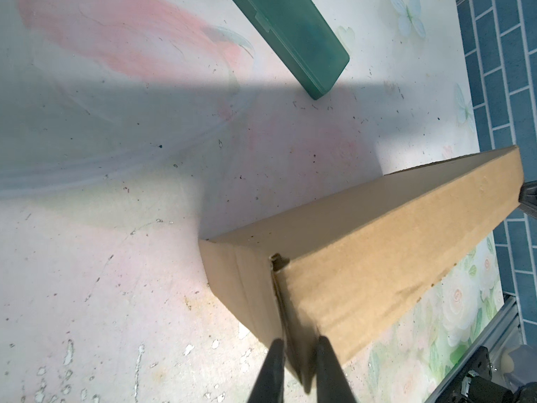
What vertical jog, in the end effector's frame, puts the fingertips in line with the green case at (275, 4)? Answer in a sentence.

The TCP, moving up or down in the end effector's frame to center on the green case at (275, 4), needs to go 161mm up.

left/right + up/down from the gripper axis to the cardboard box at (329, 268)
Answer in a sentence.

Aligning the claw with the cardboard box at (329, 268) in the end effector's frame takes 14mm right and 24mm up.

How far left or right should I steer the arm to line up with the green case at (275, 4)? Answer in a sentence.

Laterally, the green case lies away from the gripper tips by 21mm left.

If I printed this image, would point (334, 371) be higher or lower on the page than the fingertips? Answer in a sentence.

In the image, point (334, 371) appears lower than the fingertips.

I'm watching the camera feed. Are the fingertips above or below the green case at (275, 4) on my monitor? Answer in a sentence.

The fingertips appear below the green case at (275, 4) in the frame.

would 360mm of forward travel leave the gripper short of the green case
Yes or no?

no

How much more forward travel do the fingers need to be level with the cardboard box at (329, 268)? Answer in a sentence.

Moving straight along its axis, the tool tip reaches the level of the cardboard box after 16mm.

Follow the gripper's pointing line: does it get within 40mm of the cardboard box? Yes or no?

yes

